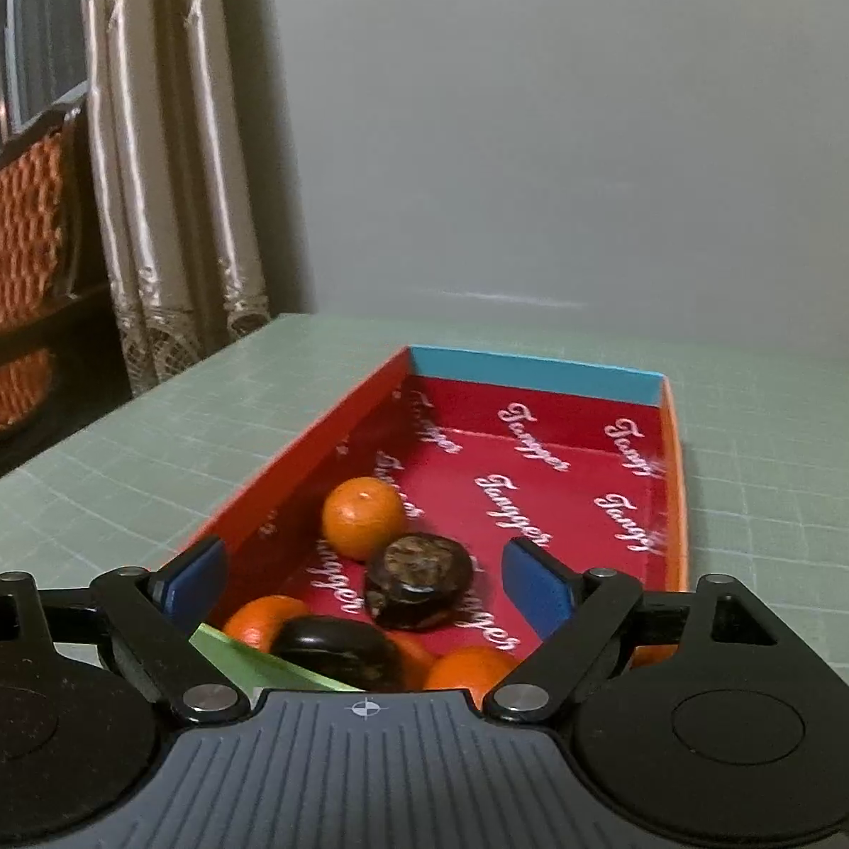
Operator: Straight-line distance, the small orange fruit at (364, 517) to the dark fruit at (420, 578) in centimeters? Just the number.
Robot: 4.2
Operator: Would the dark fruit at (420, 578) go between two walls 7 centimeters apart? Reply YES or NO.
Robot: YES
